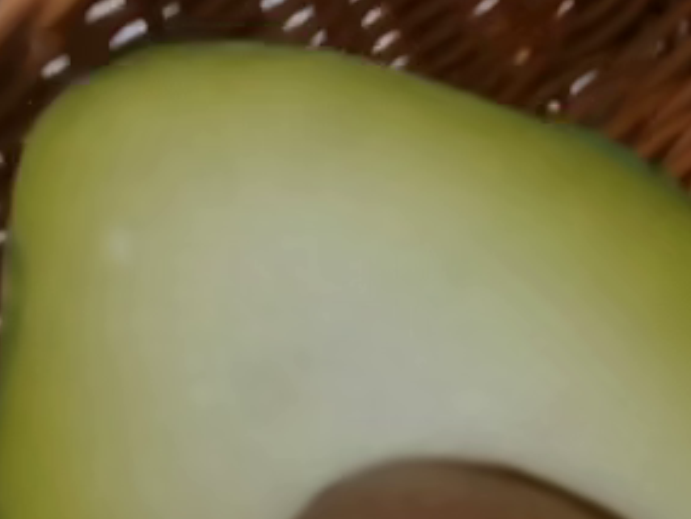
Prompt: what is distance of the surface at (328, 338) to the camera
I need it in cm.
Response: 10.1

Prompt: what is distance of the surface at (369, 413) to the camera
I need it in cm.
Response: 10.0

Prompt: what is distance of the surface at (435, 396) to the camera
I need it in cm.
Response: 9.9

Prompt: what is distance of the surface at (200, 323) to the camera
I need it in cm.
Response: 10.3

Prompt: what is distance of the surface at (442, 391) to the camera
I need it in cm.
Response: 9.9

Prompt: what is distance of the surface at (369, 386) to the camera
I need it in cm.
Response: 10.0

